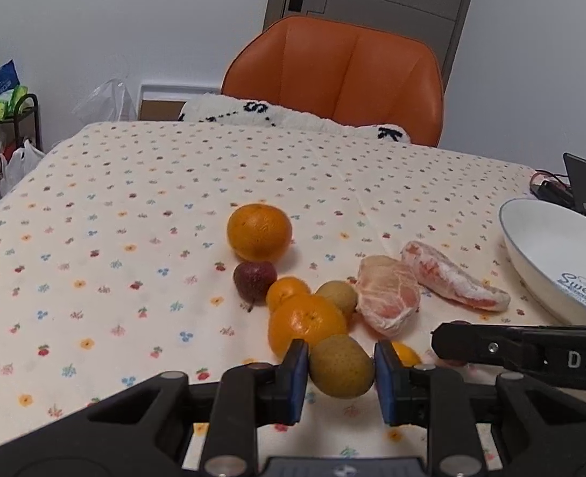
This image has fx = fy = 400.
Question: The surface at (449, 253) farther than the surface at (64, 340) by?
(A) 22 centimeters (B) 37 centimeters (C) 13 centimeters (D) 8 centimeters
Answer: C

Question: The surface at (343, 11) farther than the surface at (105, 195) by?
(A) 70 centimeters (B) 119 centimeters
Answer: B

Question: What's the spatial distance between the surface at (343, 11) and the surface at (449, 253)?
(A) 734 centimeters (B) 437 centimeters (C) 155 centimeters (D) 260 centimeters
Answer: C

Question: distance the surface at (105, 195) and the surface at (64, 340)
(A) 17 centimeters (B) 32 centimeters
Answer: A

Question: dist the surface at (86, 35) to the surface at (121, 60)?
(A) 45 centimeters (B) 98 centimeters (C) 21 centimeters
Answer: C

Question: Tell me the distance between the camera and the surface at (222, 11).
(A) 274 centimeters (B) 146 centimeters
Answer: B

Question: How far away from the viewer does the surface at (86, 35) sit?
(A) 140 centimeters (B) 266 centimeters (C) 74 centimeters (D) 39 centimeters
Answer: A

